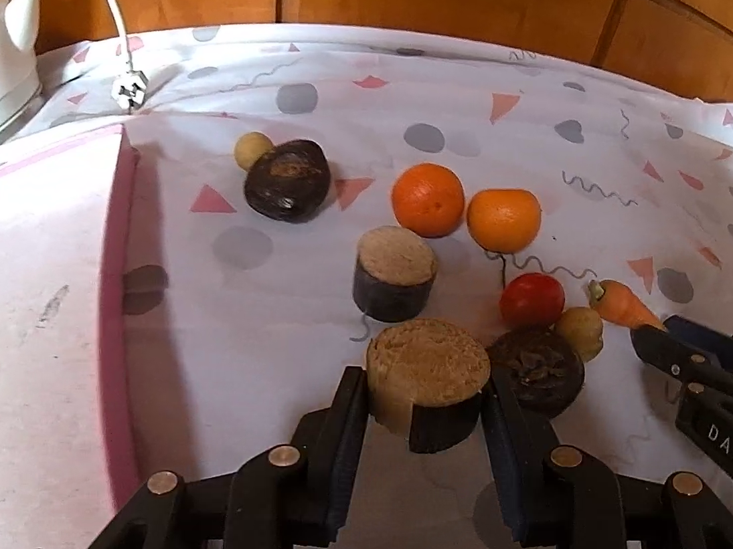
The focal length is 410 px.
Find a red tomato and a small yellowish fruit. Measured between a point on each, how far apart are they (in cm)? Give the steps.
Red tomato: pixel (531, 299), depth ≈ 17.9 cm
Small yellowish fruit: pixel (580, 326), depth ≈ 17.2 cm
Gap across the image ≈ 2.4 cm
Depth gap = 17.9 - 17.2 = 0.7 cm
Total distance = √(gap across the image² + depth gap²) = √(2.4² + 0.7²) = 2.5 cm
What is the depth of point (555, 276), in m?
0.225
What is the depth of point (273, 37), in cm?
35.5
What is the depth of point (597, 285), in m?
0.214
